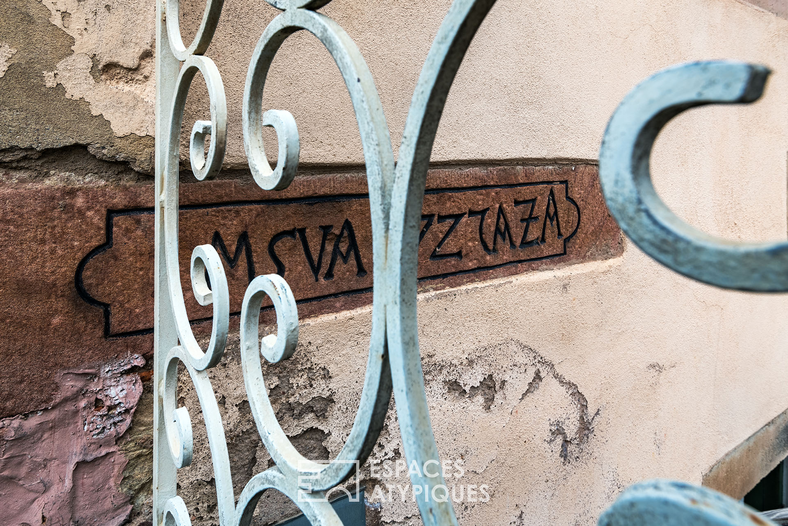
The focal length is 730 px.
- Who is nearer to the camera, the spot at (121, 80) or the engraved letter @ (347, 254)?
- the spot at (121, 80)
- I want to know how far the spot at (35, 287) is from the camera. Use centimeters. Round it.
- 79 centimeters
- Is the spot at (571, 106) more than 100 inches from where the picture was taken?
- no
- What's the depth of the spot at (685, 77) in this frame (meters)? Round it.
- 0.40 meters
